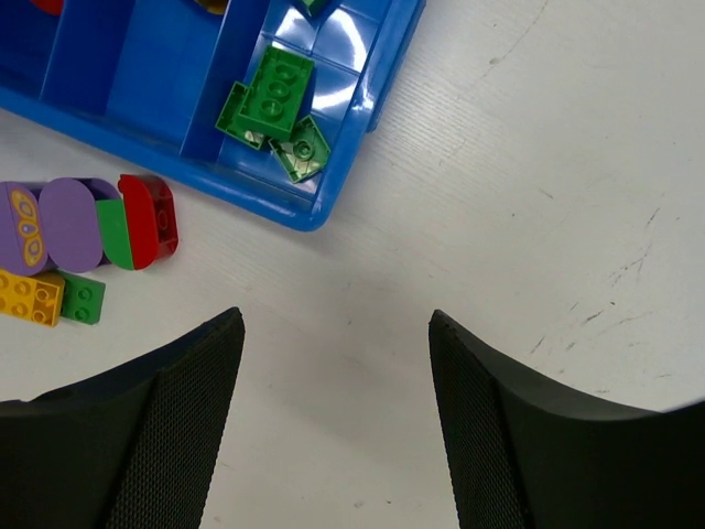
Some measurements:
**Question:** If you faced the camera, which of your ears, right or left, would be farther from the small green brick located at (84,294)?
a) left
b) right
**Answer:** a) left

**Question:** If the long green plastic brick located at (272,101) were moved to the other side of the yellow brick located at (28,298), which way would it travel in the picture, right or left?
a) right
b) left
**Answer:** b) left

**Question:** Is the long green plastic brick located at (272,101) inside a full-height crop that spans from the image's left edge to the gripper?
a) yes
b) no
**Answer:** a) yes

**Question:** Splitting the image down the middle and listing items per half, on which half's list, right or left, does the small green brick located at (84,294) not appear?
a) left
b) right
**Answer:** b) right

